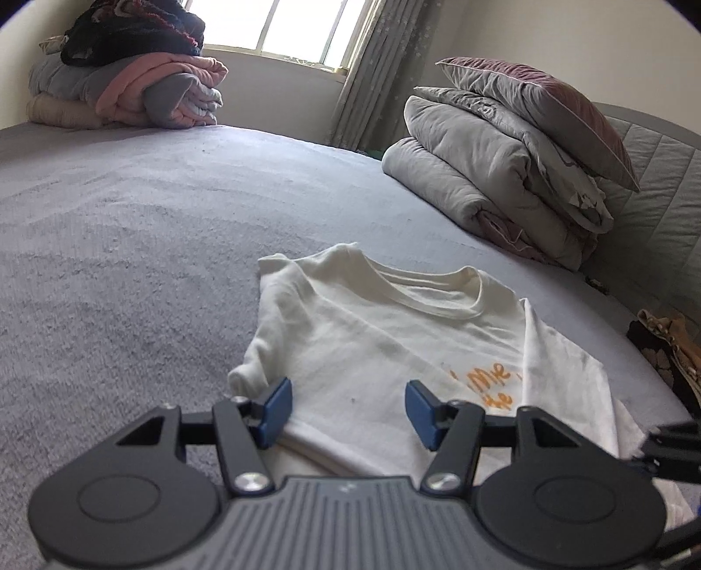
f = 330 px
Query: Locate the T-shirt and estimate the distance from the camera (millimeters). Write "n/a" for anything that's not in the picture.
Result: x=386, y=333, 232 mm
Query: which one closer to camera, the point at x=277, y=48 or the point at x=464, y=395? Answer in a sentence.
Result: Of the point at x=277, y=48 and the point at x=464, y=395, the shallower in depth is the point at x=464, y=395.
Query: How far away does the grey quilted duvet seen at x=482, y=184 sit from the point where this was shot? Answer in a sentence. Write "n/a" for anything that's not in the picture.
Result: The distance between the lens and the grey quilted duvet seen at x=482, y=184 is 639 mm.
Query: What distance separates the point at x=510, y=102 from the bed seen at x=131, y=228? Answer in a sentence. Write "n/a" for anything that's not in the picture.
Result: The direct distance between the point at x=510, y=102 and the bed seen at x=131, y=228 works out to 783 mm.
